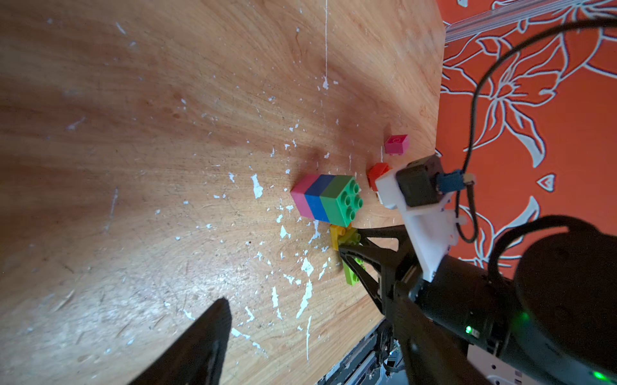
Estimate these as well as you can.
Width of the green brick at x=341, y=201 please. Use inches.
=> 1.4 inches.
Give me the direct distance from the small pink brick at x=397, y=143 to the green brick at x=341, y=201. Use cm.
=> 23.0 centimetres.
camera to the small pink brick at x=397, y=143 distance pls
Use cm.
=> 36.3 centimetres.
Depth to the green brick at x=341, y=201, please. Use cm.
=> 18.3 centimetres.
